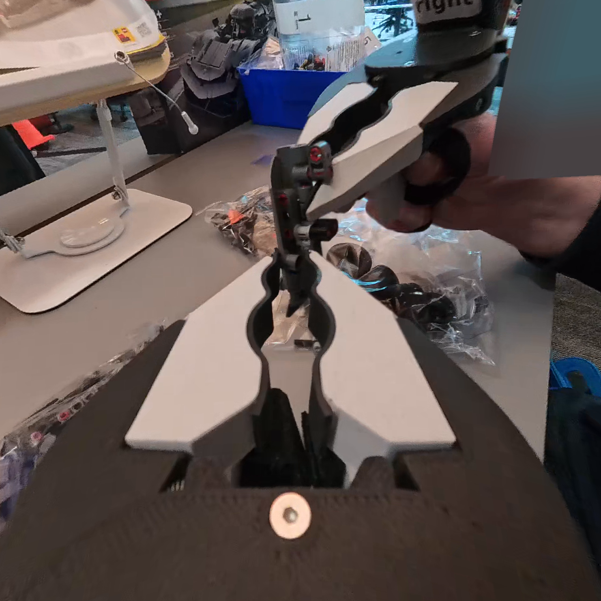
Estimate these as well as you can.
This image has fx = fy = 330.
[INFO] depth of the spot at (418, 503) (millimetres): 52
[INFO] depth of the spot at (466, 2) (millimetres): 178
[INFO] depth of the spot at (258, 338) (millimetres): 103
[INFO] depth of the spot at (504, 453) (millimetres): 63
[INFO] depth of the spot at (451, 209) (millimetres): 242
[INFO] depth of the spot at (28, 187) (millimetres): 531
